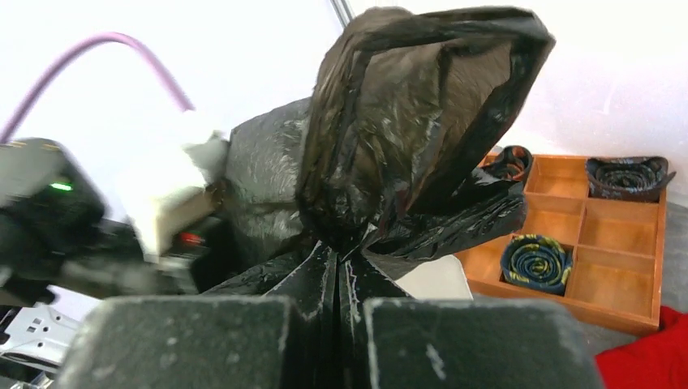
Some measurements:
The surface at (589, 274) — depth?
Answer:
Roughly 48.9 centimeters
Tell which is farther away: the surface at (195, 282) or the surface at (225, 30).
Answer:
The surface at (225, 30)
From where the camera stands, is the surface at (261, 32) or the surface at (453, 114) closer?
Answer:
The surface at (453, 114)
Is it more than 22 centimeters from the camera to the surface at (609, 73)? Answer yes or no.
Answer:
Yes
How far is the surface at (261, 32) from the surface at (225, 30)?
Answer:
Roughly 8.0 centimeters
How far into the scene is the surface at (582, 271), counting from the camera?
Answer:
Roughly 49.5 centimeters
